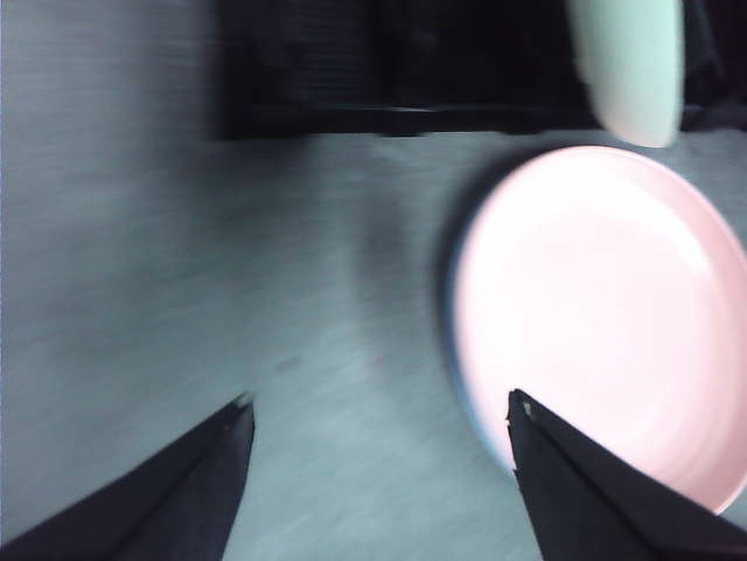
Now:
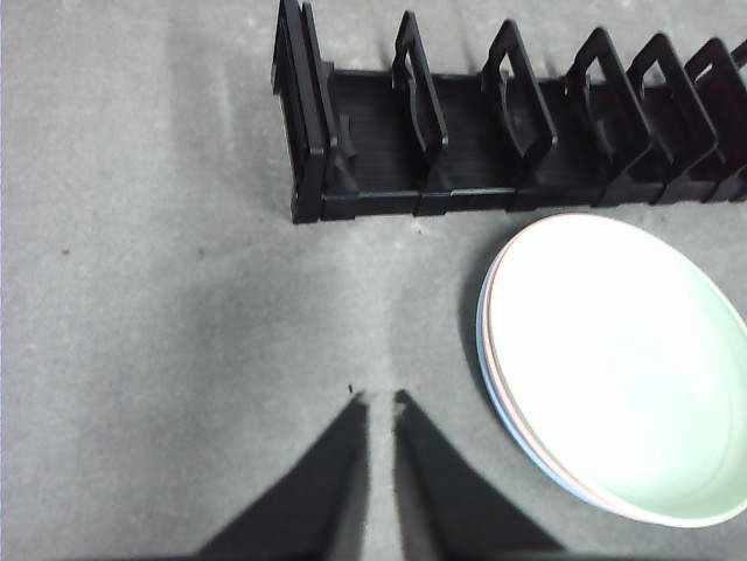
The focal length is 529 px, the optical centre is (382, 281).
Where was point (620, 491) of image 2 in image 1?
hidden
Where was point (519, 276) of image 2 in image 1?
[511, 223]
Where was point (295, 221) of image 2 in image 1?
[226, 137]
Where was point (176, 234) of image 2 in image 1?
[49, 149]
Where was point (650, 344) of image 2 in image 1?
[657, 311]
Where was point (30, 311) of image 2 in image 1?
out of view
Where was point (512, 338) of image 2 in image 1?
[494, 302]
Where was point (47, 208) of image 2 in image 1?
out of view
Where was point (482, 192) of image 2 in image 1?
[475, 109]
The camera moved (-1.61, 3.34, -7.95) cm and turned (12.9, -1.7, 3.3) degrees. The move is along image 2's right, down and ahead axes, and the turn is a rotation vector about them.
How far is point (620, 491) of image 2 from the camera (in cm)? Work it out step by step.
Same point in image 1: hidden, so can't triangulate
Depth ≈ 31.8 cm
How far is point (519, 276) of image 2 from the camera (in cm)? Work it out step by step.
Same point in image 1: (511, 223)
Lens distortion: small
With the camera's turn undone = (511, 223) rotated by (-12.9, 1.7, -3.3) degrees = (528, 335)
Shift in y = 335 - 276 = 59 px
Pixels from centre = 335 - 281 = 54 px
Depth = (focal length · move down - pixels from centre · move ahead) / shift = (529 · 3.34 - 54 · (-7.95)) / 59 = (1766.86 - (-429.3)) / 59 = 2196.16 / 59 = 37.2 cm
